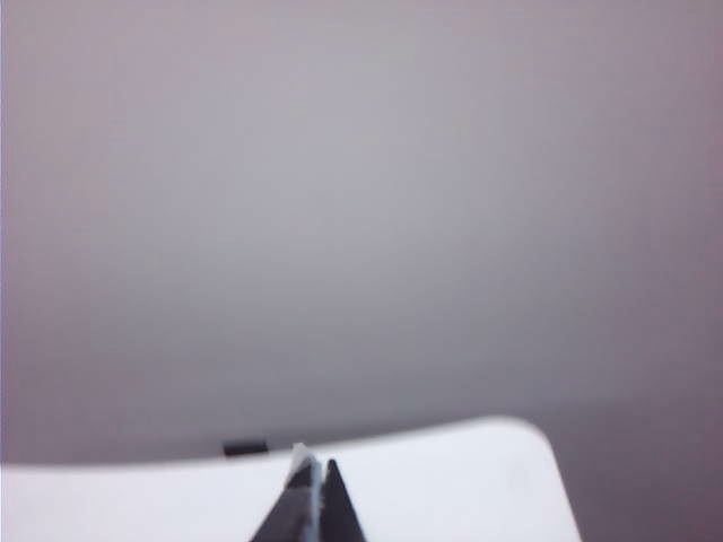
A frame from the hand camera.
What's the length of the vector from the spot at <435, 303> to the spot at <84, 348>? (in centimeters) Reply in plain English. About 66.0 centimetres, straight-line.
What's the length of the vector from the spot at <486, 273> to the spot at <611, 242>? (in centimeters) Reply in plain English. About 18.8 centimetres, straight-line.
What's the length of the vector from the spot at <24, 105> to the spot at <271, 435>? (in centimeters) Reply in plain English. About 70.2 centimetres, straight-line.
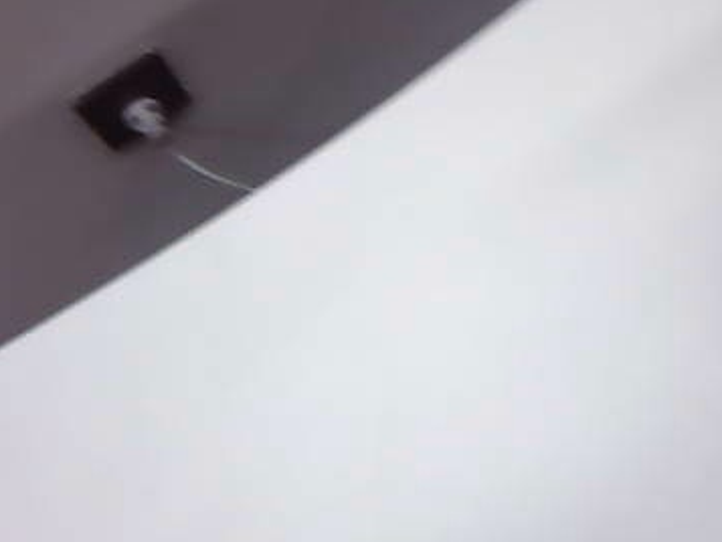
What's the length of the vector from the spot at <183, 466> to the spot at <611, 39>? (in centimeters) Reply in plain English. About 27.4 centimetres, straight-line.
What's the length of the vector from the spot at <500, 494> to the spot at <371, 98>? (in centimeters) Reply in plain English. About 75.4 centimetres, straight-line.
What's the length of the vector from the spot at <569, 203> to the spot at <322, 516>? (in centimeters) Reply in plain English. About 17.0 centimetres, straight-line.
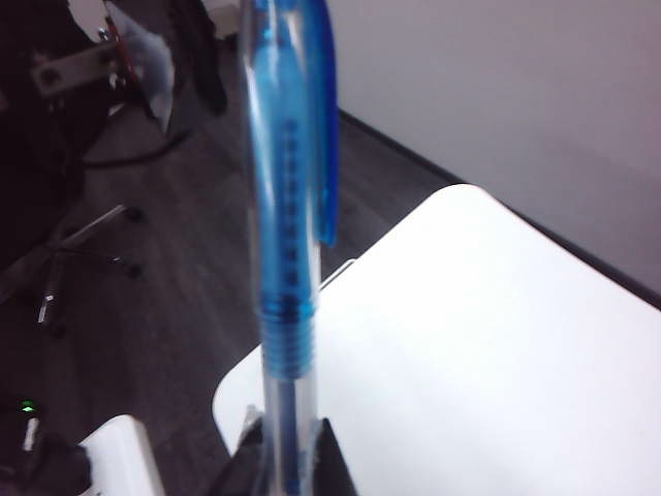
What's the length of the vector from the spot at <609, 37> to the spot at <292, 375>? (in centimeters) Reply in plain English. About 85.6 centimetres, straight-line.
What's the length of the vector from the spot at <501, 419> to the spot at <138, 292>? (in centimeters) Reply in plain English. About 191.4 centimetres, straight-line.
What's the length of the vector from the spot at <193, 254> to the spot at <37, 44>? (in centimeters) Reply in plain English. About 200.3 centimetres, straight-line.
